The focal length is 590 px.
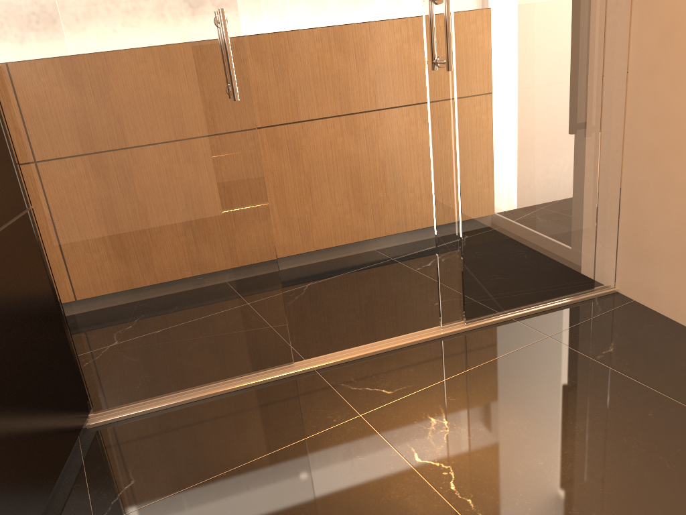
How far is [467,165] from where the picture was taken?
8.57ft

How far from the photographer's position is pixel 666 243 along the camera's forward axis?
107 inches

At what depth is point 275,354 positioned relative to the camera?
2.66 m

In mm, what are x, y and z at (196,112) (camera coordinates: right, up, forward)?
(-552, 544, 2239)

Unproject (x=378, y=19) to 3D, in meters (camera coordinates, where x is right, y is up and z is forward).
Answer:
(0.21, 1.41, 3.54)

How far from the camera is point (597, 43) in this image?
2616 mm

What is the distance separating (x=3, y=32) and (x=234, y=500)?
1736mm

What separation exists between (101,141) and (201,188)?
398 millimetres

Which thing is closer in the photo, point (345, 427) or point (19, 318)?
point (19, 318)

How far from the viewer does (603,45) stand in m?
2.63

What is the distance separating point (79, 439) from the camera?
2393 mm

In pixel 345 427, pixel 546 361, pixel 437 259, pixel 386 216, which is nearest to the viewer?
pixel 345 427

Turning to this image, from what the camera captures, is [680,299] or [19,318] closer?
[19,318]

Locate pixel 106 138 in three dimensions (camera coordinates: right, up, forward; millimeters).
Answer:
(-866, 435, 2173)

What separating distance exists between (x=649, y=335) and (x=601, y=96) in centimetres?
110

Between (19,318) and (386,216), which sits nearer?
(19,318)

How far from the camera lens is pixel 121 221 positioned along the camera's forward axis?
2281 mm

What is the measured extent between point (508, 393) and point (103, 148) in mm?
1813

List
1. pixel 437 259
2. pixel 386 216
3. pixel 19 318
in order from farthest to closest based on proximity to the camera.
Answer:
pixel 386 216, pixel 437 259, pixel 19 318

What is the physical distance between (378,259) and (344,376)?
1385mm

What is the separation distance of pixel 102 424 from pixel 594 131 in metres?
2.53

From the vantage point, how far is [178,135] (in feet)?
7.37

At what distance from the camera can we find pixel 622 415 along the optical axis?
2171mm
